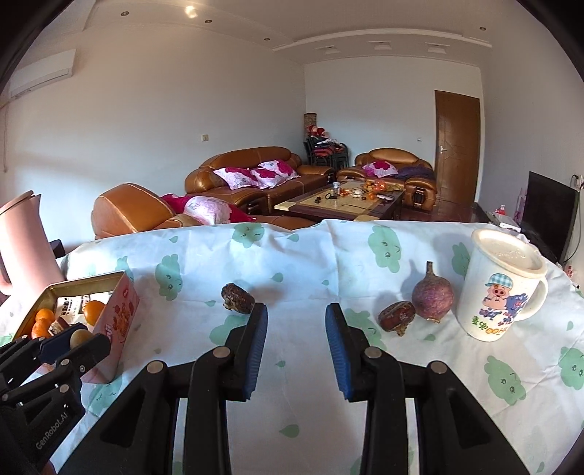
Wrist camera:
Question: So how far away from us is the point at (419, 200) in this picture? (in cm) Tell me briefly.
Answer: The point at (419, 200) sits about 274 centimeters away.

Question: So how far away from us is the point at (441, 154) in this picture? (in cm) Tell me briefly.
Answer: About 309 centimeters.

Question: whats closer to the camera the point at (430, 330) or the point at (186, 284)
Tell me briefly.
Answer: the point at (430, 330)

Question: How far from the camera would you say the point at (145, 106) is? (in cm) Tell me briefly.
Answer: The point at (145, 106) sits about 163 centimeters away.

